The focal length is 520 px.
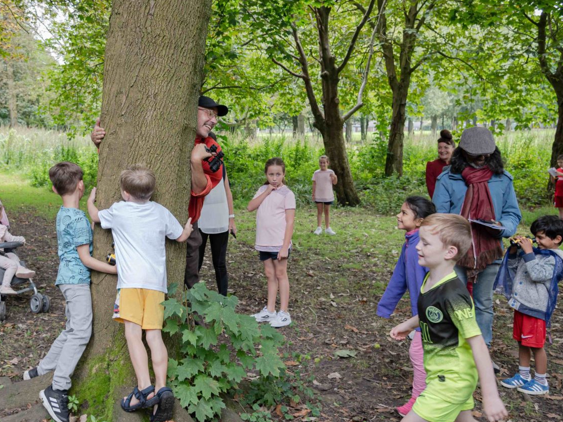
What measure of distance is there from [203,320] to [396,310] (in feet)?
11.8

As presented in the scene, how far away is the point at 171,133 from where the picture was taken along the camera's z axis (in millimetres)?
3632

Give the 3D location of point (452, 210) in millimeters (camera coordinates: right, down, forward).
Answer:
(1562, -4, 4898)

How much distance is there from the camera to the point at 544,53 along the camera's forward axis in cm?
1167

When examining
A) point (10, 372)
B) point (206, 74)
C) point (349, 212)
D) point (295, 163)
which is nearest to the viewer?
point (10, 372)

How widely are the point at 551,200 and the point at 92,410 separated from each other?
15.6 metres

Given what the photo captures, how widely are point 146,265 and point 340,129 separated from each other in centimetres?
1318

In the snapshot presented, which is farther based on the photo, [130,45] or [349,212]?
[349,212]

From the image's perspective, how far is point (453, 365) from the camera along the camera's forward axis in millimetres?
3020

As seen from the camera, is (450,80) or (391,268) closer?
(391,268)

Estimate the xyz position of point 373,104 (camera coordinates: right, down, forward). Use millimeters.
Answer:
(3519, -4106, 20560)

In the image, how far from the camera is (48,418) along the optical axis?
345cm

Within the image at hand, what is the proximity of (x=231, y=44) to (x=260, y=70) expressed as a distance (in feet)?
14.1

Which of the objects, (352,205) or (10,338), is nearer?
(10,338)

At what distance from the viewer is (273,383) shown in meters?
4.08

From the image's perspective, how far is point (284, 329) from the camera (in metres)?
6.00

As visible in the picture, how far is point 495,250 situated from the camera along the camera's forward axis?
4.71 m

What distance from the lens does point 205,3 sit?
376 cm

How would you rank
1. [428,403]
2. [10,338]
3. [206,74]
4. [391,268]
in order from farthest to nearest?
[206,74] → [391,268] → [10,338] → [428,403]

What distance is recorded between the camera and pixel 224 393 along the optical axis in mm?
3810

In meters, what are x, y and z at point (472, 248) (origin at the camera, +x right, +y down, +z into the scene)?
(1.65, 0.33, 4.65)

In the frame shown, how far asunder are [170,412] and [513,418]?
2814mm

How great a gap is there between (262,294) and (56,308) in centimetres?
271
